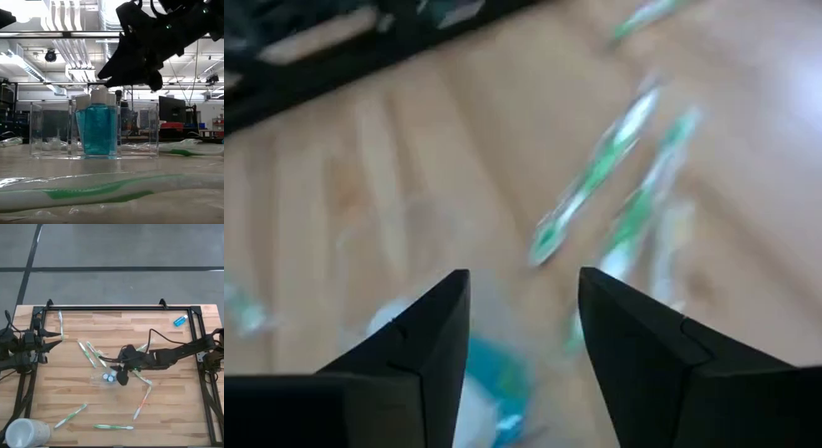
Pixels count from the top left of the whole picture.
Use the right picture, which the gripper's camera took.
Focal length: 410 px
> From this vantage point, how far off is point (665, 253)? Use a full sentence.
The range from the camera to point (665, 253) is 244 millimeters.
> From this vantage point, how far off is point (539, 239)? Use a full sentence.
The range from the camera to point (539, 239) is 265 millimeters.
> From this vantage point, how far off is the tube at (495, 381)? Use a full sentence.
The range from the camera to the tube at (495, 381) is 220 millimeters.
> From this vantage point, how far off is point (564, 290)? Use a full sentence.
The range from the camera to point (564, 290) is 245 millimeters.
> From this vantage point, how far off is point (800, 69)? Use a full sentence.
The range from the camera to point (800, 69) is 321 millimeters.
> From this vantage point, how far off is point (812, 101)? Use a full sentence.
The range from the camera to point (812, 101) is 299 millimeters.
